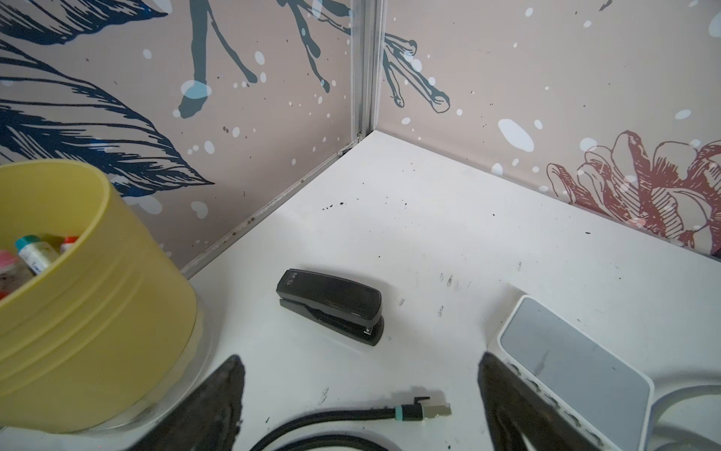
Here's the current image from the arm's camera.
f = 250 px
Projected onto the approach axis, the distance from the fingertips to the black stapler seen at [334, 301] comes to 104 mm.
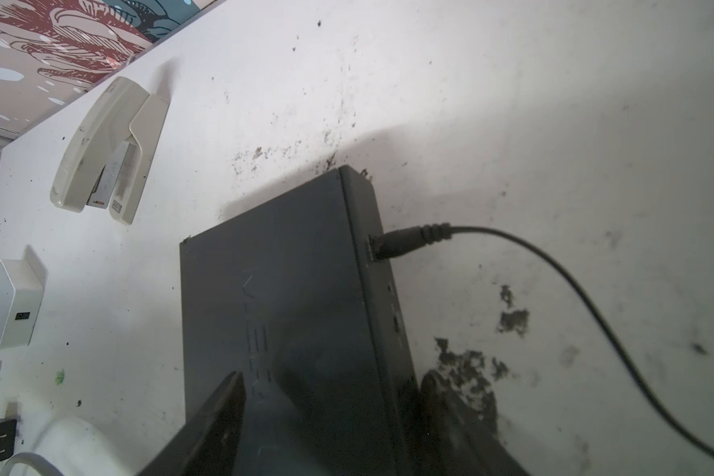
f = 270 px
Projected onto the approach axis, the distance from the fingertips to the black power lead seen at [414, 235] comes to 29 mm.
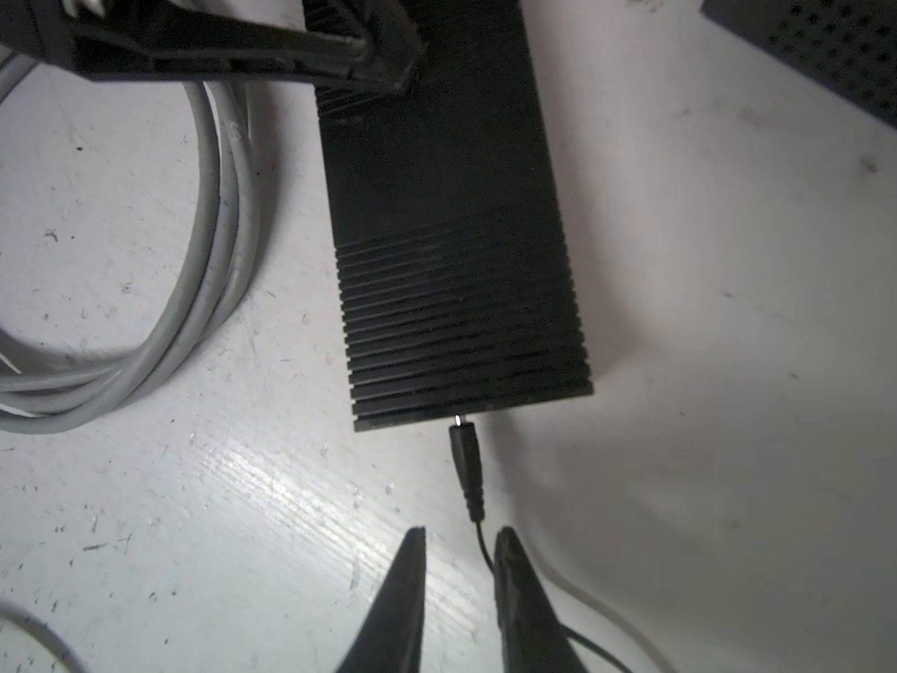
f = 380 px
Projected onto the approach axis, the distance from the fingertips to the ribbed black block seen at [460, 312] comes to 33 mm.
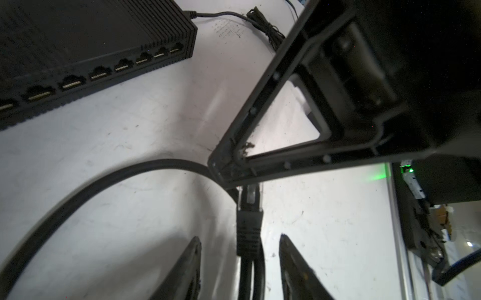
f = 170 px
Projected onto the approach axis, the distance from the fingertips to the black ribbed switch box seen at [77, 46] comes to 43 mm.
